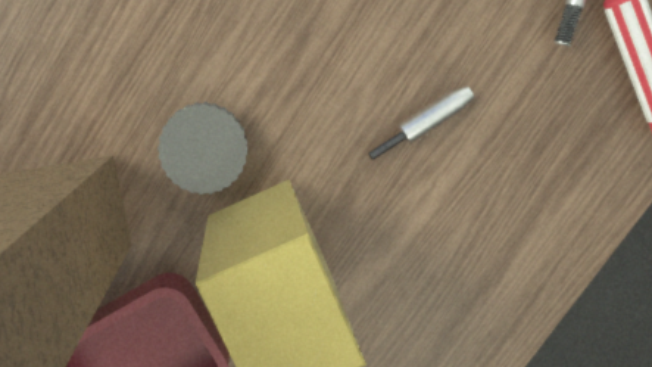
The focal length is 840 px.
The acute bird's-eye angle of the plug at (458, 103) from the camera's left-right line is 32 deg.
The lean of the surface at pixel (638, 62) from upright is 38 deg.
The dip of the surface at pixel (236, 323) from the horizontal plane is 0 deg.
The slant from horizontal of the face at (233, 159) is 0 deg.
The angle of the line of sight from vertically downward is 11 deg.
